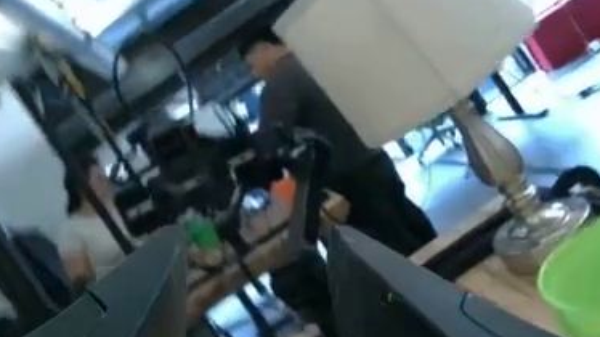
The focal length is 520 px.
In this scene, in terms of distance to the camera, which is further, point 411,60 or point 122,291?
point 411,60

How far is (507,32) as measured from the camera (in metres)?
0.583

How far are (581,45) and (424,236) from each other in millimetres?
2789

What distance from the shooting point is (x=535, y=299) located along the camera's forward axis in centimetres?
63.6

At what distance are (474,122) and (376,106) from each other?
0.139 m

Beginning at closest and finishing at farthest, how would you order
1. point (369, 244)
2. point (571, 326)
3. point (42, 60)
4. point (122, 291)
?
point (122, 291) < point (369, 244) < point (571, 326) < point (42, 60)

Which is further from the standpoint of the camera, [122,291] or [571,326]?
[571,326]

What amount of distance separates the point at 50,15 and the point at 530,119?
351.2cm

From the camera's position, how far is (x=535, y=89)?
4463 millimetres

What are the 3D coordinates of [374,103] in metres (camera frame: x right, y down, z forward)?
(0.086, -0.078, 0.642)

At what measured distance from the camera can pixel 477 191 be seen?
342.4 cm

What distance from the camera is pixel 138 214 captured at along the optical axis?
598 millimetres

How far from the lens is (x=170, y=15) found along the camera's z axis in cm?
457.3

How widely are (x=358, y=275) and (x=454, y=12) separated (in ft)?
1.776

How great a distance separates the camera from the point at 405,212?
235.2 centimetres

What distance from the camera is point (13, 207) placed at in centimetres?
404.3

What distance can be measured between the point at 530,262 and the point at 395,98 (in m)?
0.273

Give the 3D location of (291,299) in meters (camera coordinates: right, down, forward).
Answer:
(-0.015, 0.194, 0.782)

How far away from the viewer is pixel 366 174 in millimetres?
2220

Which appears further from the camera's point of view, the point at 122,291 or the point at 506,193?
the point at 506,193

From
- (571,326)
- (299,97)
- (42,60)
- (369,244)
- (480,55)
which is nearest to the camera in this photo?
(369,244)

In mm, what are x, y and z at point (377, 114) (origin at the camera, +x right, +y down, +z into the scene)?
(91, -65, 647)

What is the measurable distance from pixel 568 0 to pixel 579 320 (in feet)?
14.716
